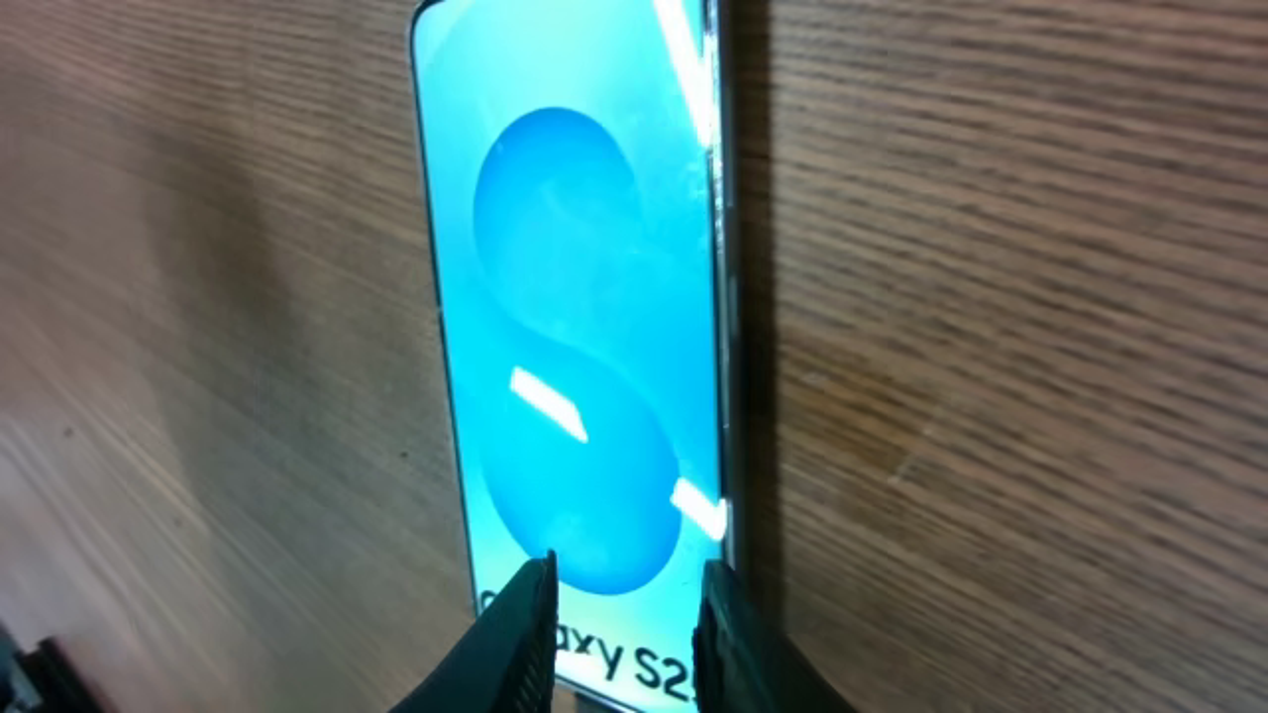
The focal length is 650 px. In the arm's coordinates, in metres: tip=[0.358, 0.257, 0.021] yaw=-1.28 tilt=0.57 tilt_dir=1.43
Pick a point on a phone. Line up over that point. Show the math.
Phone: pixel (575, 117)
Where the gripper would land: (688, 532)
Offset right in the image ≈ -0.022 m
Offset up in the image ≈ 0.071 m
Image right, in the arm's axes = (cos(yaw), sin(yaw)) = (cos(-1.28), sin(-1.28)) = (0.287, -0.958)
Image up, in the arm's axes = (-sin(yaw), cos(yaw)) = (0.958, 0.287)
Move = offset right × image right + offset up × image up = -0.022 × (0.287, -0.958) + 0.071 × (0.958, 0.287) = (0.062, 0.041) m
Goal = tip + move = (0.358, 0.257) + (0.062, 0.041) = (0.420, 0.298) m
Distance to move = √(0.062² + 0.041²) = 0.074 m
Already lined up (within 0.02 m)? 0.074 ≥ 0.02, so no
